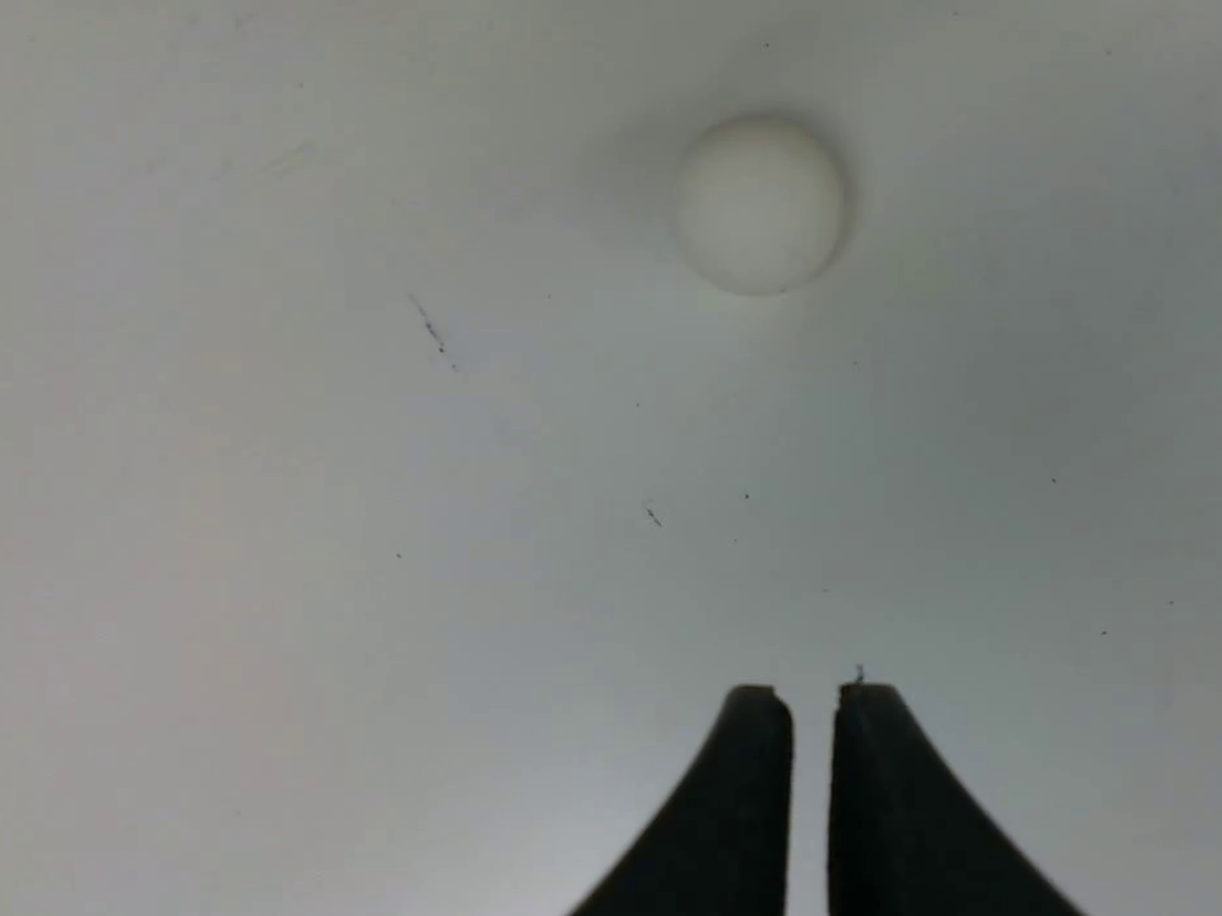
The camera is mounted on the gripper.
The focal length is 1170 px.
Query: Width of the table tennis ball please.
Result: The width of the table tennis ball is 41 mm.
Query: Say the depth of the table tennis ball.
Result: From where the picture was taken, the table tennis ball is about 283 mm away.
